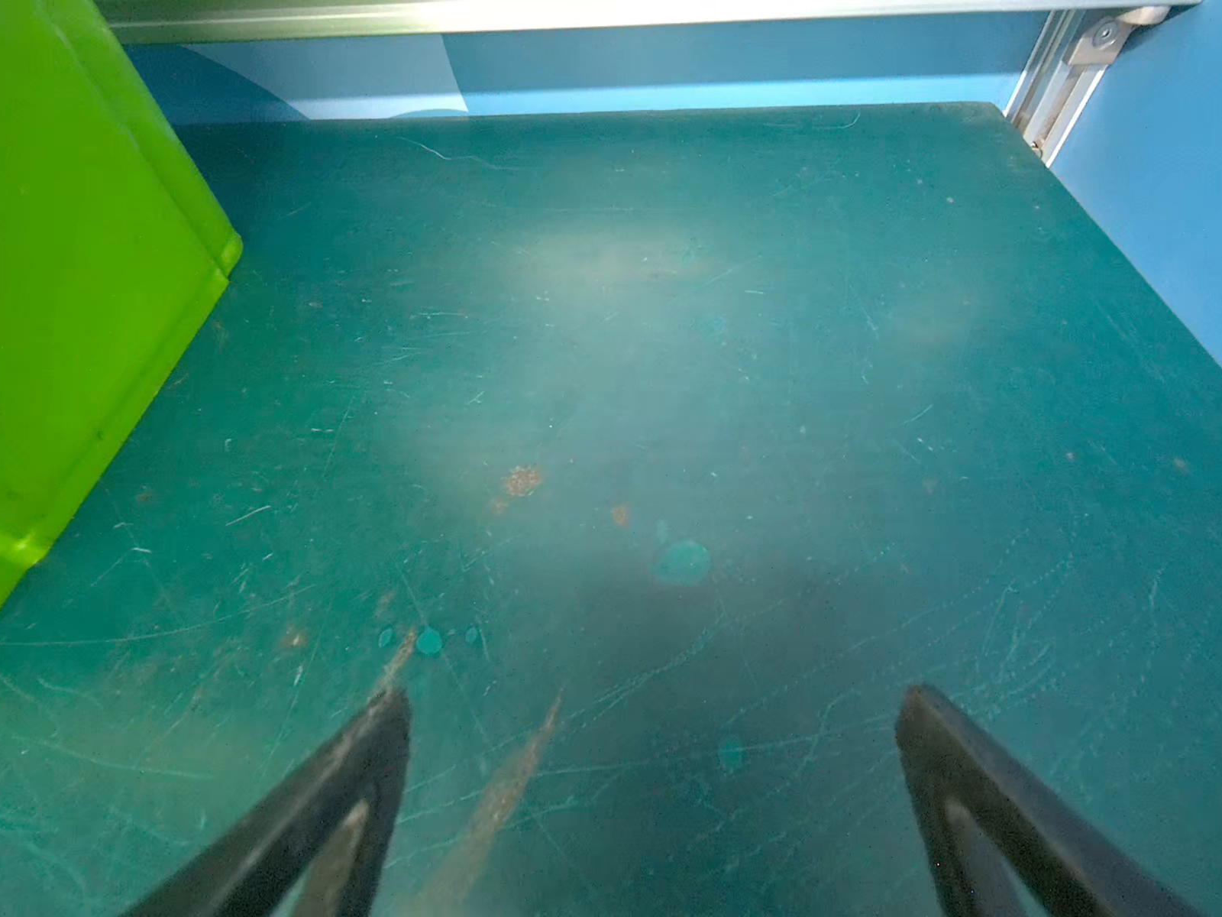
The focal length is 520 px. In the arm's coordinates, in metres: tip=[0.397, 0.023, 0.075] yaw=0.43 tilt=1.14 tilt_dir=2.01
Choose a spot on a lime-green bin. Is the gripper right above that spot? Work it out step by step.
Lime-green bin: pixel (72, 240)
Going straight down, the gripper lands at: (642, 768)
Gap right in the picture ≈ -0.209 m
Gap up in the picture ≈ 0.150 m
Picture right, in the arm's axes = (cos(yaw), sin(yaw)) = (cos(0.43), sin(0.43)) = (0.909, 0.417)
Picture up, in the arm's axes = (-sin(yaw), cos(yaw)) = (-0.417, 0.909)
Move = gap right * picture right + gap up * picture up = -0.209 * (0.909, 0.417) + 0.150 * (-0.417, 0.909) = (-0.253, 0.049) m
Goal = tip + move = (0.397, 0.023) + (-0.253, 0.049) = (0.144, 0.072) m
Distance to move = sqrt((-0.253)^2 + 0.049^2) = 0.258 m
Lined up (within 0.02 m)? 0.258 >= 0.02, so no
